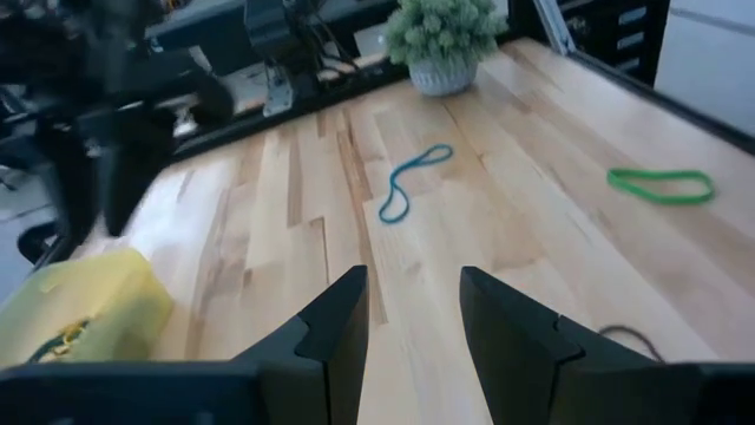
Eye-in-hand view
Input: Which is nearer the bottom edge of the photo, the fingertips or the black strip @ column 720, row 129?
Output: The fingertips
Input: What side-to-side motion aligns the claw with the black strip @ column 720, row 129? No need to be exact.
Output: Right: 11 in
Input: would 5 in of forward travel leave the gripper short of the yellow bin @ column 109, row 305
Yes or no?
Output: Yes
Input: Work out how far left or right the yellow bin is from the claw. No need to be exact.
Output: Left: 9 in
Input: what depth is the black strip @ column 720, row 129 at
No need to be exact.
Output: 13 in
